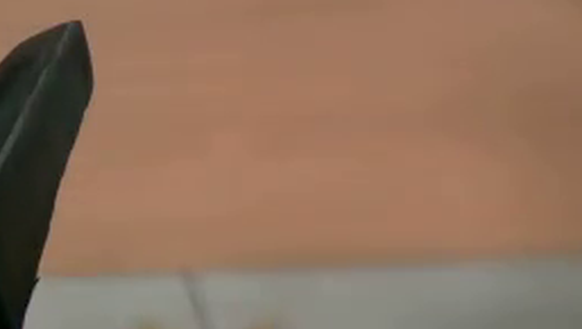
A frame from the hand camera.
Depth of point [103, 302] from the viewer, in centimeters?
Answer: Point [103, 302] sits about 47.0 cm away.
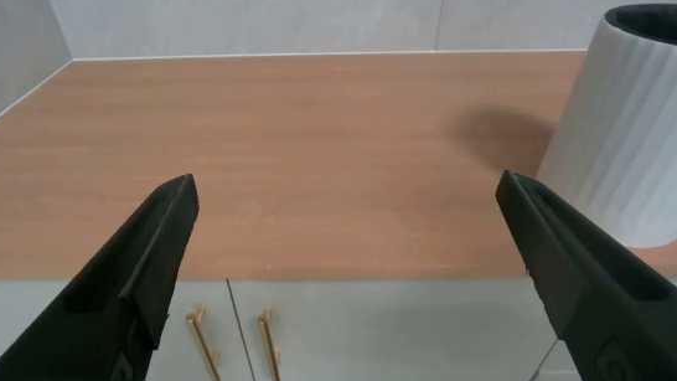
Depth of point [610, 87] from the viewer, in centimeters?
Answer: Point [610, 87] sits about 38.0 cm away.
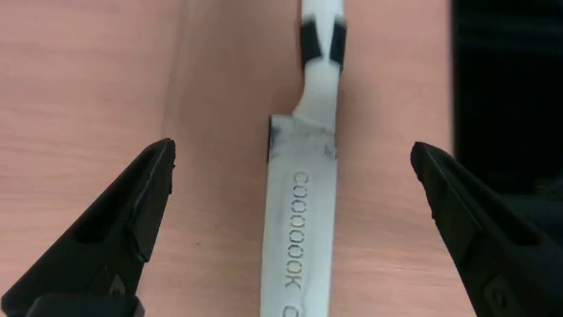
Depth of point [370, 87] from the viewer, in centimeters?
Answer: Point [370, 87] sits about 25.0 cm away.
